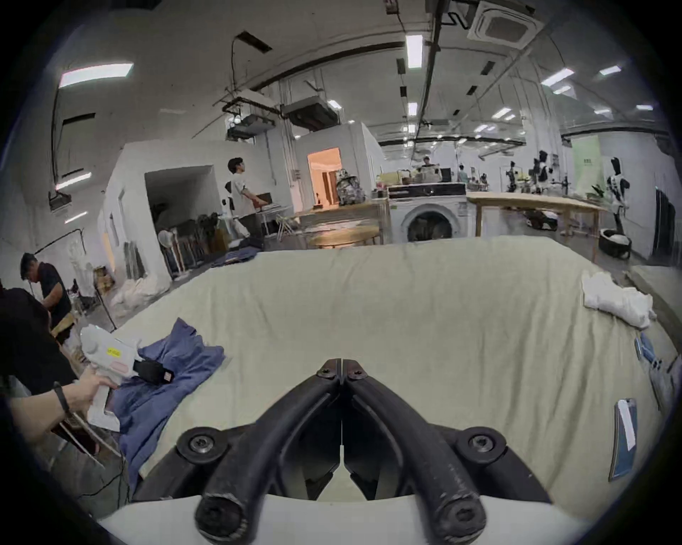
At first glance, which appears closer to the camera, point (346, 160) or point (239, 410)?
point (239, 410)

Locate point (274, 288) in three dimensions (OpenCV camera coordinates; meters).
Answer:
(-0.237, 0.059, 0.698)

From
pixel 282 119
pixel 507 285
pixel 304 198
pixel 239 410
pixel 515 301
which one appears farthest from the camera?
pixel 304 198

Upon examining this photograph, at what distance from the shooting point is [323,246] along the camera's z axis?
179.2 centimetres

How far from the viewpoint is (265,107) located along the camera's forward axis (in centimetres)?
384.9

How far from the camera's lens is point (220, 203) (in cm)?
441.9

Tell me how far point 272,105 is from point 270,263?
16.418 feet

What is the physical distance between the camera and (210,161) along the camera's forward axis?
3963 millimetres

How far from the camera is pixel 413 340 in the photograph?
369 millimetres

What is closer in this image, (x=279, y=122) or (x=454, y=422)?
(x=454, y=422)

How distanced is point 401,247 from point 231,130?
20.947ft

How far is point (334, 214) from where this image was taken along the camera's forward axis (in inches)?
64.40

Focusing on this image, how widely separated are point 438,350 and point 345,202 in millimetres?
1577

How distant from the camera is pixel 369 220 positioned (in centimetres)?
164.2

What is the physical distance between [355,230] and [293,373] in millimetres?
1873

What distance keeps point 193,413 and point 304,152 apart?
23.764ft

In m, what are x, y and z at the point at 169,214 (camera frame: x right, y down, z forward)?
(-5.083, -1.730, 4.429)

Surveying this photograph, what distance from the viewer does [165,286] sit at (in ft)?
9.74

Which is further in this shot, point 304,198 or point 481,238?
point 304,198

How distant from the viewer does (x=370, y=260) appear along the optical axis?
807 mm

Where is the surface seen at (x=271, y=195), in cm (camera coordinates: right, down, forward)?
(-227.1, -254.6, 609.6)

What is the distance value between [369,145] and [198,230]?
5868 mm

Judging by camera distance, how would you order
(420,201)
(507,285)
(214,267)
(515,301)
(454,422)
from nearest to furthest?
1. (454,422)
2. (515,301)
3. (507,285)
4. (214,267)
5. (420,201)
